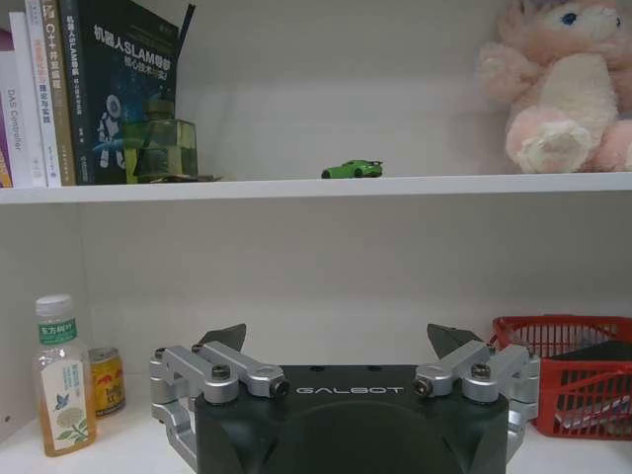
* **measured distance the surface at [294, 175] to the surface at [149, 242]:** 28.2 centimetres.
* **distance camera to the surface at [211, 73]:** 63.5 centimetres.
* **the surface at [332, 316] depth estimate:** 67.7 centimetres.
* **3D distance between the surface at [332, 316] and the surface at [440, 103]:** 39.4 centimetres.
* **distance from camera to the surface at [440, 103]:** 61.4 centimetres.
